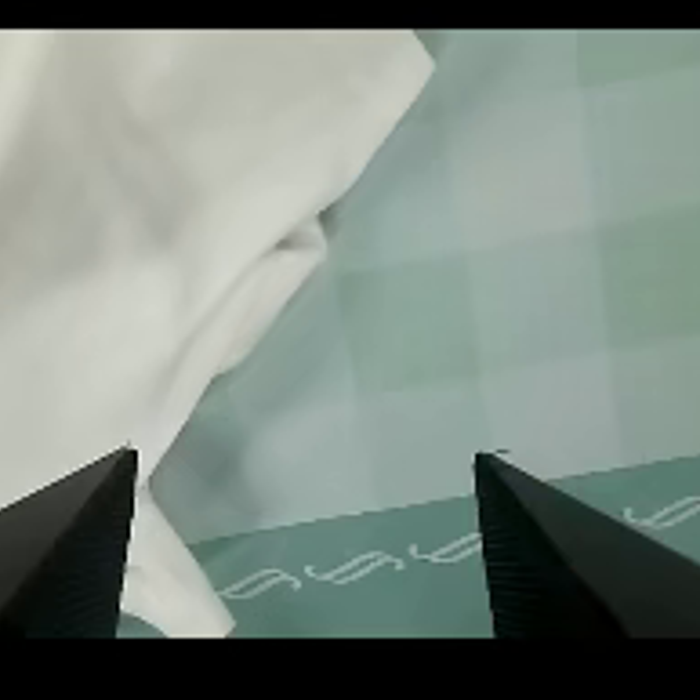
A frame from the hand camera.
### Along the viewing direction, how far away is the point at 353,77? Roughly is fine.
~0.25 m

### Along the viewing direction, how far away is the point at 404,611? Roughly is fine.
~0.29 m

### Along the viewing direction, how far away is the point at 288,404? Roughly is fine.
~0.27 m

